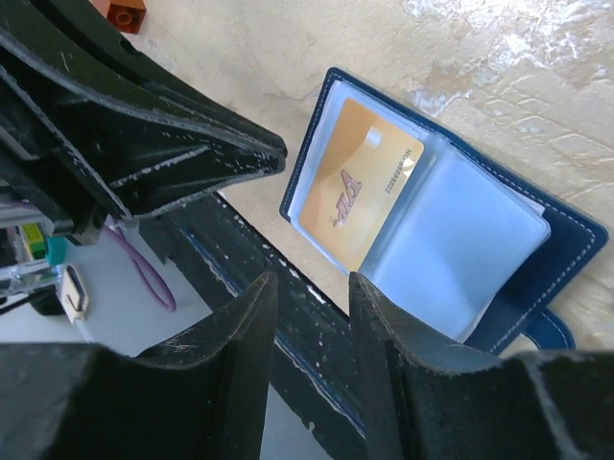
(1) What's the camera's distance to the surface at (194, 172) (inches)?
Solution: 7 inches
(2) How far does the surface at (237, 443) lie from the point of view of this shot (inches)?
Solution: 3 inches
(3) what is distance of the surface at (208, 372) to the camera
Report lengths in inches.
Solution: 2 inches
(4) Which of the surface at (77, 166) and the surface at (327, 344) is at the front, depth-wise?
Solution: The surface at (77, 166)
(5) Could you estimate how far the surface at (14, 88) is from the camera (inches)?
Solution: 5 inches
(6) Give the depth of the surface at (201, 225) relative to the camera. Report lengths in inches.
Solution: 14 inches
